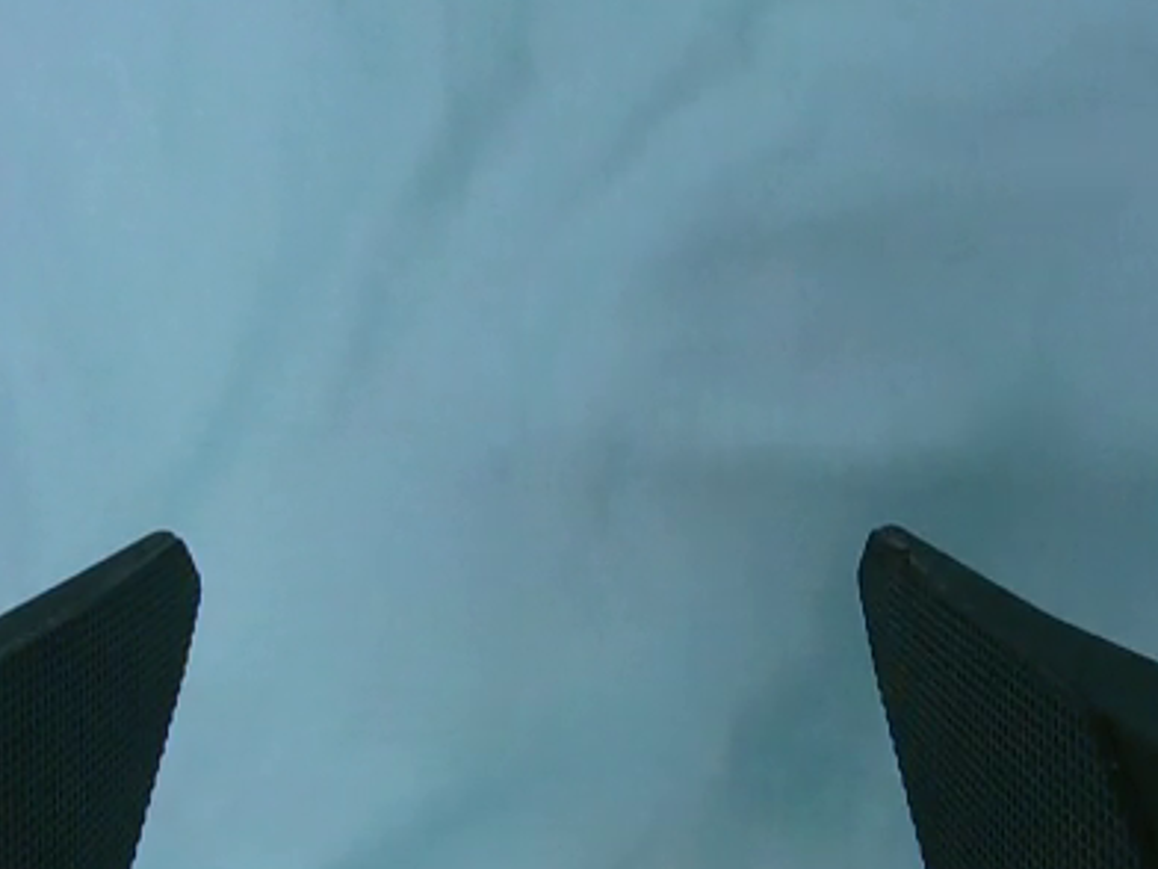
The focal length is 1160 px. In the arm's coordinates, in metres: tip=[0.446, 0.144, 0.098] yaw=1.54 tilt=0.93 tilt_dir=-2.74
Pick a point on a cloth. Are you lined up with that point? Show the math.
Cloth: pixel (515, 164)
Where the gripper would land, going straight down: (732, 489)
Offset right in the picture ≈ -0.045 m
Offset up in the picture ≈ 0.063 m
Picture right, in the arm's axes = (cos(yaw), sin(yaw)) = (cos(1.54), sin(1.54)) = (0.031, 1.000)
Picture up, in the arm's axes = (-sin(yaw), cos(yaw)) = (-1.000, 0.031)
Move = offset right × picture right + offset up × picture up = -0.045 × (0.031, 1.000) + 0.063 × (-1.000, 0.031) = (-0.064, -0.043) m
New position = tip + move = (0.446, 0.144) + (-0.064, -0.043) = (0.382, 0.101) m
Length of the move = √((-0.064)² + (-0.043)²) = 0.077 m
Lined up (within 0.02 m)? 0.077 ≥ 0.02, so no
